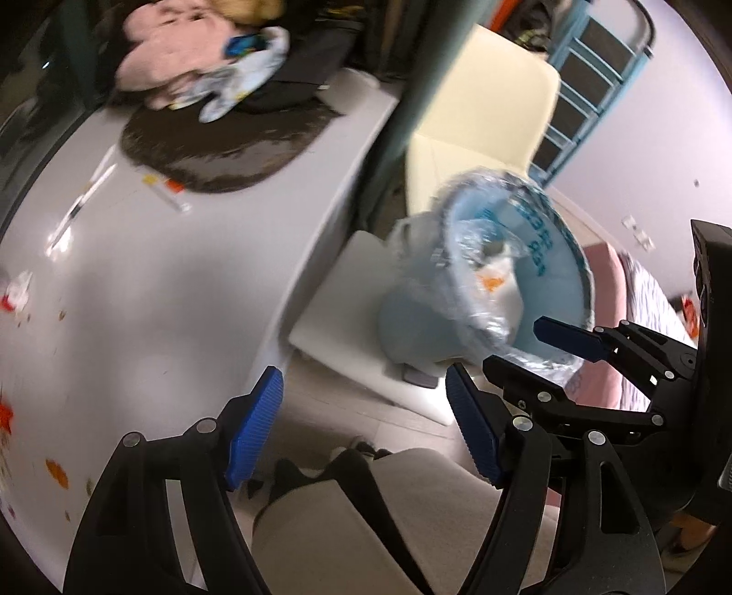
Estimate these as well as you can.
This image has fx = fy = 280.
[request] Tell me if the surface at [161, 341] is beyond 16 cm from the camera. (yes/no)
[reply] Yes
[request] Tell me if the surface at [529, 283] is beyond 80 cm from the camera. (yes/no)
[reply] No
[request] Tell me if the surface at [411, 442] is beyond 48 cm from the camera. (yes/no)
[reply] Yes
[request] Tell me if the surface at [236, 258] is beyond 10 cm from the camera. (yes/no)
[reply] Yes
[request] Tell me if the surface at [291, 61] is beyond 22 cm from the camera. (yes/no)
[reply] Yes
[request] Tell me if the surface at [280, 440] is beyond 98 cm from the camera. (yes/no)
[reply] No
